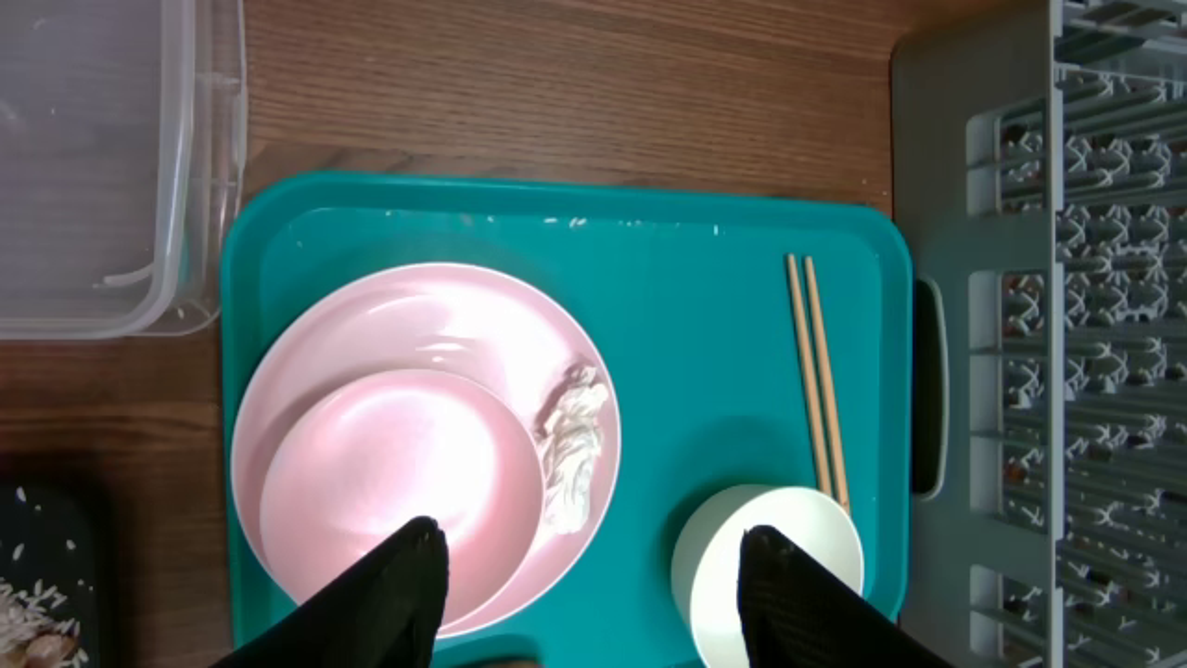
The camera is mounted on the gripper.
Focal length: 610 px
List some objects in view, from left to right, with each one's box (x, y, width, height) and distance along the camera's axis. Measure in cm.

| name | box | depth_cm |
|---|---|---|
| clear plastic container | [0, 0, 247, 340] | 26.0 |
| black container | [0, 482, 117, 186] | 25.6 |
| teal tray | [223, 173, 690, 495] | 36.3 |
| pink plate | [230, 263, 391, 373] | 31.1 |
| pink plate | [260, 369, 283, 256] | 29.8 |
| white cup | [671, 484, 193, 184] | 32.2 |
| wooden chopstick | [786, 254, 47, 243] | 39.3 |
| wooden chopstick | [805, 256, 46, 258] | 39.9 |
| gray dish rack | [892, 0, 295, 668] | 33.9 |

